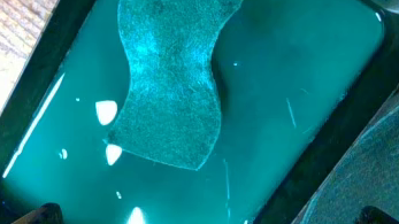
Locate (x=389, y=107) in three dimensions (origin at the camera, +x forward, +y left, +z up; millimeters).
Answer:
(234, -121, 3)

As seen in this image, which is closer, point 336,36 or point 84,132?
point 336,36

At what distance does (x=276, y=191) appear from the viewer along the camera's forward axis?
26.9 centimetres

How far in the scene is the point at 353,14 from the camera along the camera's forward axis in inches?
9.19

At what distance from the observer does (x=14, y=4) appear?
247 mm

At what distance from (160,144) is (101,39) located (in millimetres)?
80

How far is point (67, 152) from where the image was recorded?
0.27 metres

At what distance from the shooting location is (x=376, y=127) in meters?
0.25

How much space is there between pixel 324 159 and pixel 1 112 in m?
0.20

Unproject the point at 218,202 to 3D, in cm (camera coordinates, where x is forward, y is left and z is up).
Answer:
(27.5, -1.4, -6.6)

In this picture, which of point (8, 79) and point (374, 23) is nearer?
point (374, 23)

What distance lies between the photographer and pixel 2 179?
0.912 ft

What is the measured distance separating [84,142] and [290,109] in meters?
0.15

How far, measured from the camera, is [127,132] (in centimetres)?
23.6

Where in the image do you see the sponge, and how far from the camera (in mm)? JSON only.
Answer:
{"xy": [167, 69], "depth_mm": 224}

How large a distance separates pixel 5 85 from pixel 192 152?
141 millimetres

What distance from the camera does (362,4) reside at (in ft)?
0.76
